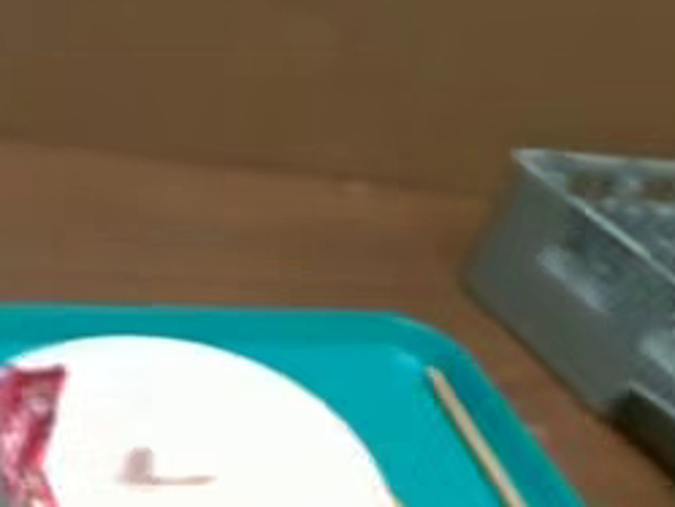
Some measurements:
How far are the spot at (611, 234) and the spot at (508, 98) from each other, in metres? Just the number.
0.248
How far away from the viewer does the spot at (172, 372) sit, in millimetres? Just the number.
427
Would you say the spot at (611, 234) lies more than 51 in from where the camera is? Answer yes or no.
No.
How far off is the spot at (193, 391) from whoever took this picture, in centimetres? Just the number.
42.7
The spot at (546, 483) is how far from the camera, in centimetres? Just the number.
45.9
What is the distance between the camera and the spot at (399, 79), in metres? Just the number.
0.713
